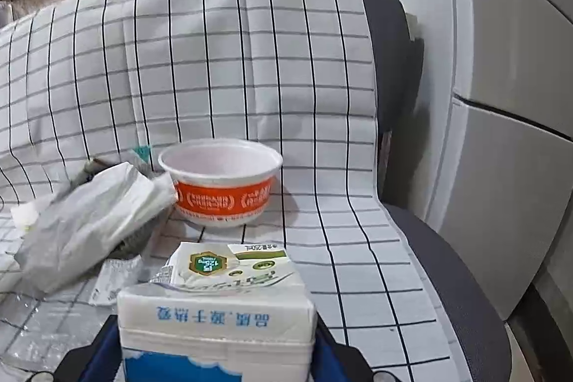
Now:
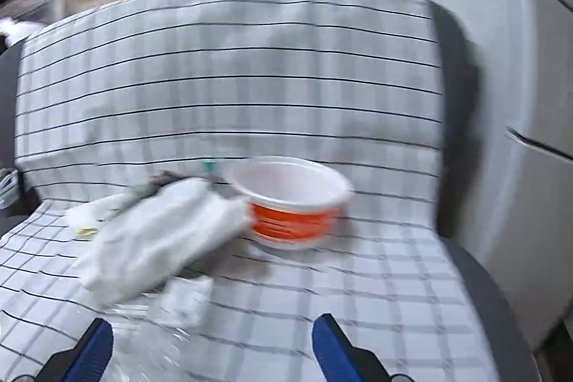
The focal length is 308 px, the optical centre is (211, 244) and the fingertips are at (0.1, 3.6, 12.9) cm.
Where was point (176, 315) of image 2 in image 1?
[108, 295]
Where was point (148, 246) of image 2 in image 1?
[79, 231]
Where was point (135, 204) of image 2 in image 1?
[68, 193]
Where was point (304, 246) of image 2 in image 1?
[238, 222]
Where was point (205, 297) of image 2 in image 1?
[133, 275]
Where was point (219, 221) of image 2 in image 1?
[145, 200]
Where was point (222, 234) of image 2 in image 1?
[146, 211]
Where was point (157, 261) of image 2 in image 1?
[88, 245]
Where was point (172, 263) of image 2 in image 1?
[103, 245]
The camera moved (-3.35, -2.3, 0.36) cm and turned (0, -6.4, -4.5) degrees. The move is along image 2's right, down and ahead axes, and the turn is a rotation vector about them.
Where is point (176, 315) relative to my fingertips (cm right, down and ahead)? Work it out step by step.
In image 1: (108, 295)
Lens distortion: too large to triangulate
Estimated depth ≈ 26.7 cm
Right of the camera ≈ -3.1 cm
Down from the camera ≈ 6.3 cm
Offset = (right, down, depth) − fingertips = (-3.1, 6.3, 26.7) − (0.1, 3.6, 12.9) = (-3.2, 2.7, 13.8) cm
Would closing now pinch that exact spot? no
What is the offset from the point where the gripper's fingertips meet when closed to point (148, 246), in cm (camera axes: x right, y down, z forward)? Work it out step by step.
In image 1: (79, 231)
Lens distortion: too large to triangulate
Estimated depth ≈ 27.9 cm
Right of the camera = (x − centre x) × depth / focal length = (148 − 211) × 27.9 / 308 = -5.7 cm
Down from the camera = (y − centre y) × depth / focal length = (246 − 244) × 27.9 / 308 = 0.2 cm
Offset = (right, down, depth) − fingertips = (-5.7, 0.2, 27.9) − (0.1, 3.6, 12.9) = (-5.8, -3.4, 15.0) cm
Would closing now pinch that exact spot? no
